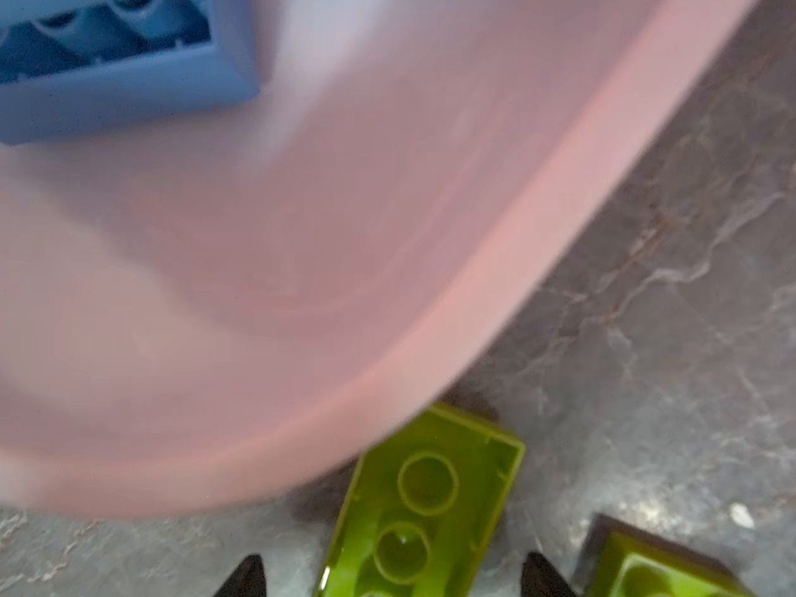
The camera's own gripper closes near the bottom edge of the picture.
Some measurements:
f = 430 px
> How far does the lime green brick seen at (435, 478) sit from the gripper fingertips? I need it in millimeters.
24 mm
